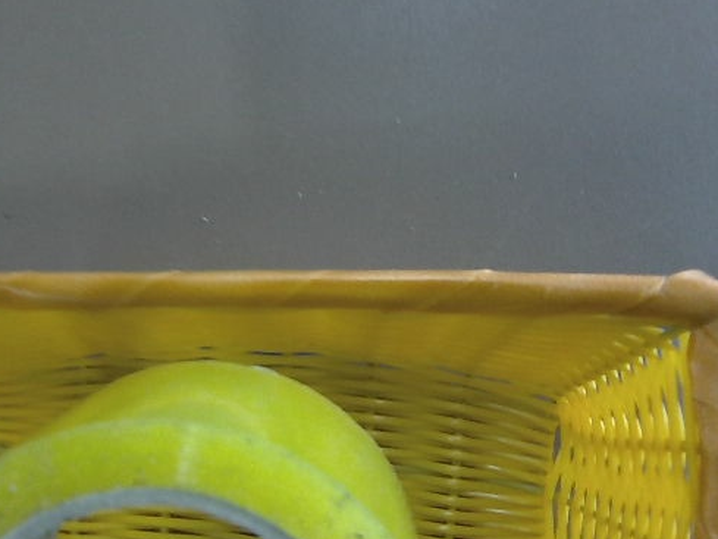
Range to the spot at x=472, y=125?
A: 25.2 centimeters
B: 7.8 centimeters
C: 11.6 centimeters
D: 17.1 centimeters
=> A
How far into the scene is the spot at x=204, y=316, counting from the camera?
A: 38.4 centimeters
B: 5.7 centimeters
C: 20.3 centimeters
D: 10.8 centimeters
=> C
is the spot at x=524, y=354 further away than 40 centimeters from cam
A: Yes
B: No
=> B
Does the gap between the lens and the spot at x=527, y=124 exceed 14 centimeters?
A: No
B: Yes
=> B
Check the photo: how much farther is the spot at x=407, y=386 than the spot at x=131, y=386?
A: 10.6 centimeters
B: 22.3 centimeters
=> A
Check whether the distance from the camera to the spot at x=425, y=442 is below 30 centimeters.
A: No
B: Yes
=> B
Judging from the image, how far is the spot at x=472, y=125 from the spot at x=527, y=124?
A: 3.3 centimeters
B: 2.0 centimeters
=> B
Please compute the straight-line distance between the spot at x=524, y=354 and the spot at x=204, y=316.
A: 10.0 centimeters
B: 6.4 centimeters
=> A
